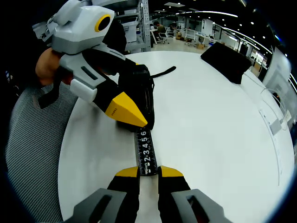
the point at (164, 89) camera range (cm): 22.7
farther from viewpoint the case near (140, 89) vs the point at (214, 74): point at (214, 74)
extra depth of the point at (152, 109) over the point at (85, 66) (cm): 5.3
